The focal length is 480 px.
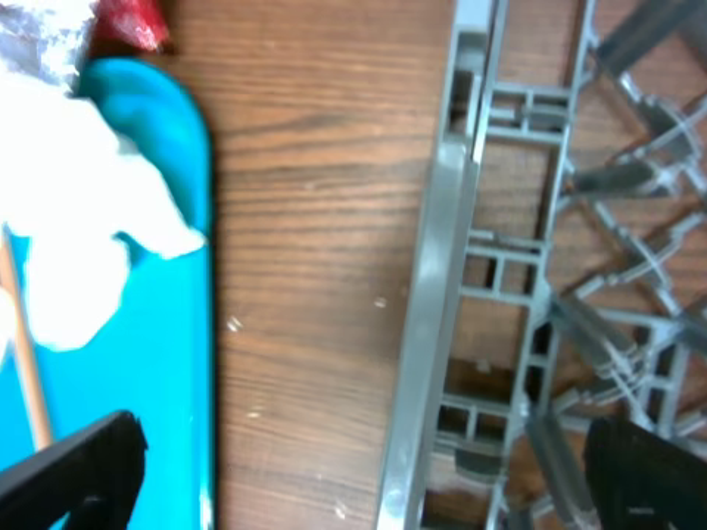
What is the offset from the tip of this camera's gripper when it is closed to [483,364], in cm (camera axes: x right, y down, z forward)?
(6.2, 1.4, 13.6)

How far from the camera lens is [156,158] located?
0.256m

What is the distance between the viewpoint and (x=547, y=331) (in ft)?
0.726

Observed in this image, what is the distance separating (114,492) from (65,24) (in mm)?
207

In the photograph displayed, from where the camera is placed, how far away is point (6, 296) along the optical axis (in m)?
0.277

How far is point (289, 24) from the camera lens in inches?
9.35

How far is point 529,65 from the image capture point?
21.3 cm

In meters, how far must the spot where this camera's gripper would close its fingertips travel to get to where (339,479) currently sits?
0.180

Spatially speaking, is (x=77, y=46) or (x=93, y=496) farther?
(x=77, y=46)

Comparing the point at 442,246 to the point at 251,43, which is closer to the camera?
the point at 442,246

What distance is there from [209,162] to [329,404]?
5.44 inches

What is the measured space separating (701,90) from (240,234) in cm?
22.3

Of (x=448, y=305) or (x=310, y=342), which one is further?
(x=310, y=342)

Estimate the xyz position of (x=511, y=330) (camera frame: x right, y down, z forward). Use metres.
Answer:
(0.076, 0.031, 0.226)

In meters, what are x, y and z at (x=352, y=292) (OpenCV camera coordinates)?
(0.000, 0.014, 0.244)

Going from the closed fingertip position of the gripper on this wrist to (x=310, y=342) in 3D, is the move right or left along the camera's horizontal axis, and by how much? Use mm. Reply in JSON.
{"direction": "left", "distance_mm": 24}

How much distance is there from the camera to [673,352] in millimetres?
207

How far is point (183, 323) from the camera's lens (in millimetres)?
263

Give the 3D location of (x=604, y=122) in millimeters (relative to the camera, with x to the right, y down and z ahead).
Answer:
(112, -64, 210)

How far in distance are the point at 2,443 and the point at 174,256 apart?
0.170m

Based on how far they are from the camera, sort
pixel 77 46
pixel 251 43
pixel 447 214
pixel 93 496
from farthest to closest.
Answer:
pixel 251 43
pixel 77 46
pixel 447 214
pixel 93 496

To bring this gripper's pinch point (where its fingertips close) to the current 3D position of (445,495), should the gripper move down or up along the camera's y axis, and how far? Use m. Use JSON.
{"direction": "down", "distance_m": 0.081}

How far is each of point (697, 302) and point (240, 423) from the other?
0.233 meters

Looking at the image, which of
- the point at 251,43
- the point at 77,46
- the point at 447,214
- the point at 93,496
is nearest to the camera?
the point at 93,496

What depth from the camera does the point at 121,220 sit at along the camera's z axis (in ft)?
0.779

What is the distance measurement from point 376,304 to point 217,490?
0.467 feet

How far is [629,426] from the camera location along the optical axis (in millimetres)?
82
